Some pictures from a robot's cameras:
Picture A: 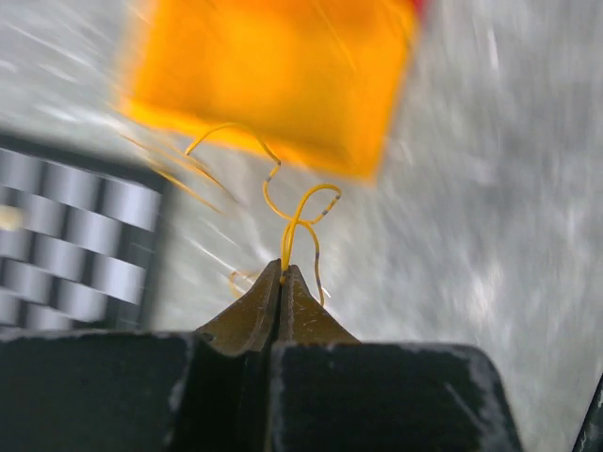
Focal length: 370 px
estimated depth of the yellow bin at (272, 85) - 0.314 meters
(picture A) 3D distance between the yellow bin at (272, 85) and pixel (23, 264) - 0.316 meters
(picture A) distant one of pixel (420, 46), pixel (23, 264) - pixel (23, 264)
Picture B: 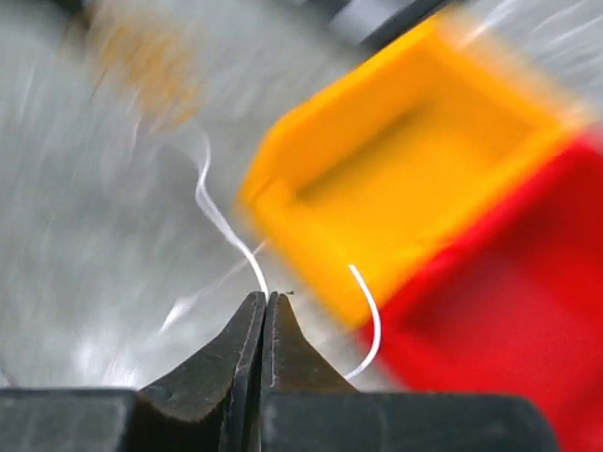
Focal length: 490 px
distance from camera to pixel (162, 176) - 0.392 meters
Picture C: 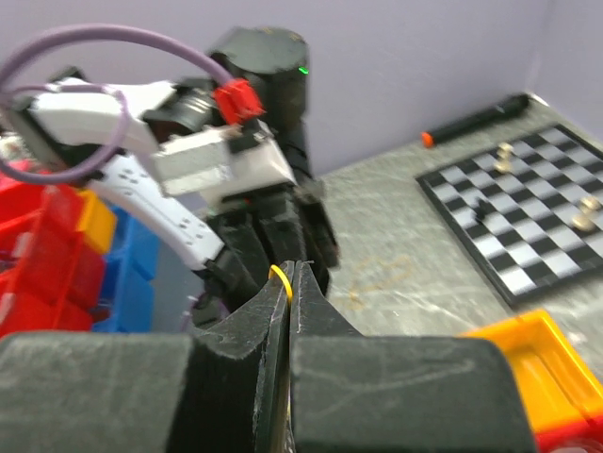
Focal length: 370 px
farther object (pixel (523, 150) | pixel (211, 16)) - pixel (523, 150)
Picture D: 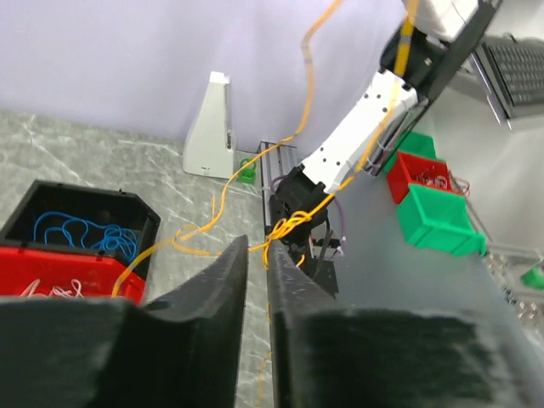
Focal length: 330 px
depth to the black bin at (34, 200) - 0.467 meters
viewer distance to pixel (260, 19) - 0.628 meters
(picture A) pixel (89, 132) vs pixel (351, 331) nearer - pixel (351, 331)
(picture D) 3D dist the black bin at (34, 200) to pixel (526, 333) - 0.875 meters
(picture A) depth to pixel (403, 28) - 0.247 meters
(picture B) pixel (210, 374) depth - 0.083 meters
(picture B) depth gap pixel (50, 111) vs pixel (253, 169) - 0.103 meters
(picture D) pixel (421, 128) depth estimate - 0.927 meters
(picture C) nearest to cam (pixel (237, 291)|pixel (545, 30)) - pixel (237, 291)
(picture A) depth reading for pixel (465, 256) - 0.279 meters
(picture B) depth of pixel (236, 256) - 0.359 meters
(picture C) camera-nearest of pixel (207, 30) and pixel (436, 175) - pixel (207, 30)
